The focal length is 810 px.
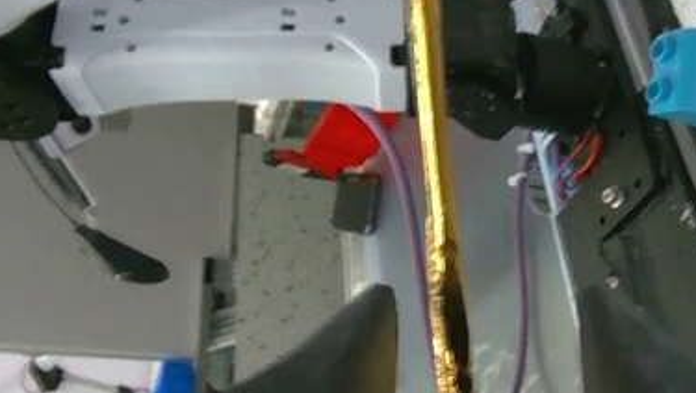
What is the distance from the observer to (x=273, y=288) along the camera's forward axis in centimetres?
248.5

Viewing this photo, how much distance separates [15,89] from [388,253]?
511 mm

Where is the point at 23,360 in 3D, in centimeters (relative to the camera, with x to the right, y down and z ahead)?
(-118.9, 61.7, 326.0)

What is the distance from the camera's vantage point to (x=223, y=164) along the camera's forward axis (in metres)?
2.83

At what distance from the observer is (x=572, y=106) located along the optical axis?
500 millimetres

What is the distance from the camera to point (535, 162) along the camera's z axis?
605 millimetres

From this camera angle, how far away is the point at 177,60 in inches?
18.51

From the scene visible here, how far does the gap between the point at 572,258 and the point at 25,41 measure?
1.162ft

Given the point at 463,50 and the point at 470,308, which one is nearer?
the point at 463,50

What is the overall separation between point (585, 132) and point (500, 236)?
0.15 m

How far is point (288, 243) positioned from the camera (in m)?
2.56

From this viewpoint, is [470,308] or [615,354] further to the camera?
[470,308]

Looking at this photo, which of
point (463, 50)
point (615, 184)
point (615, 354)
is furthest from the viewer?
point (615, 184)

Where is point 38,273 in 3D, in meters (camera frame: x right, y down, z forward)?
(-0.833, 0.212, 2.390)

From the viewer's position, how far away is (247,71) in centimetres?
47.4

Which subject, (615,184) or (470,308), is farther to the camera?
(470,308)

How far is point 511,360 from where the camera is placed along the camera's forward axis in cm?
59.8

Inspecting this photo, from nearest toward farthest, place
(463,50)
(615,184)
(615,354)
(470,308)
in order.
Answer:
1. (615,354)
2. (463,50)
3. (615,184)
4. (470,308)

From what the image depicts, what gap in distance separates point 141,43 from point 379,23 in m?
0.13

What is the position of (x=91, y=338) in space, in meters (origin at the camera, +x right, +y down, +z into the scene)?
(-0.680, 0.388, 2.343)

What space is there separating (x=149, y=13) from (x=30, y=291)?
204.1 cm

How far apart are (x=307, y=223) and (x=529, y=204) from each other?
2.01 m

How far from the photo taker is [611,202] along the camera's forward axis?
483mm
